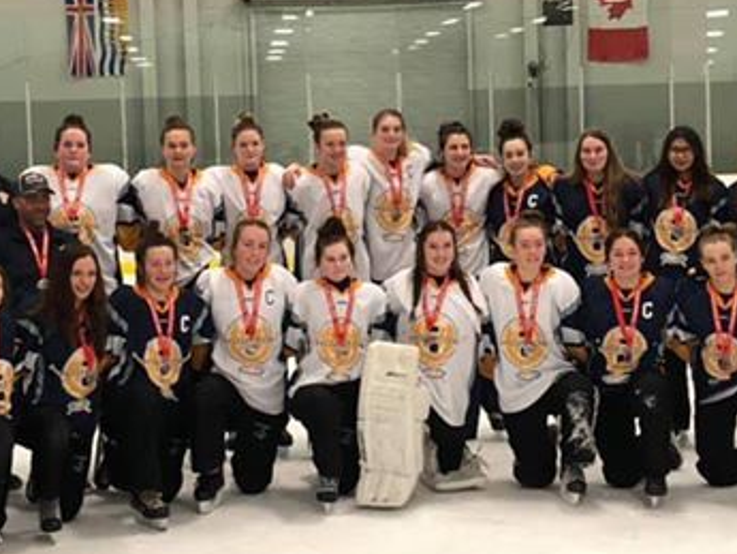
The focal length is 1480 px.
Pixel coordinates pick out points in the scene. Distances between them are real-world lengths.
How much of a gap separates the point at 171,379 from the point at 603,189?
1.70m

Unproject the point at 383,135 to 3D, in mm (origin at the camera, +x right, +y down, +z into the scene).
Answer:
(54, -506, 5295)

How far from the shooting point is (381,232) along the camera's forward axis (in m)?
5.39

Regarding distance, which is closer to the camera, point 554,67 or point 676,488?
point 676,488

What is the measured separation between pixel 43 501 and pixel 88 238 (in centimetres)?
128

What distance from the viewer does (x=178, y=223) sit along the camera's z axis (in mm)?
5180

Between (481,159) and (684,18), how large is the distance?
6566 mm

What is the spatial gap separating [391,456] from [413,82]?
22.8 ft

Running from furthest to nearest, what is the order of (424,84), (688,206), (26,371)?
(424,84) > (688,206) > (26,371)

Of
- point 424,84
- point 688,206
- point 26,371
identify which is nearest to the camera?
point 26,371

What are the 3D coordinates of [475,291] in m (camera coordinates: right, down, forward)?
(0.34, 0.05, 4.67)

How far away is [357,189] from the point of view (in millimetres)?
5357

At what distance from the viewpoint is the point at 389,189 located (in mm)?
5369

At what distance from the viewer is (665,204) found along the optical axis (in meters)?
5.16

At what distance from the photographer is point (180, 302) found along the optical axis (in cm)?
448

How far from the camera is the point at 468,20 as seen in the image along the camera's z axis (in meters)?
11.6

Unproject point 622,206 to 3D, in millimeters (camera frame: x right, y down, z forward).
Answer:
(886, -246, 5153)

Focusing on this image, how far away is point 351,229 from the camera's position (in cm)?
533

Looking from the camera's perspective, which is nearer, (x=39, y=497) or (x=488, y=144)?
(x=39, y=497)

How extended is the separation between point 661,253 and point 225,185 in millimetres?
1569

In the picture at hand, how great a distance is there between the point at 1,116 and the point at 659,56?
501cm

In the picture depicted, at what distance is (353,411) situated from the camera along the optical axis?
4573mm

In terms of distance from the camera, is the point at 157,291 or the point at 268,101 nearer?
the point at 157,291
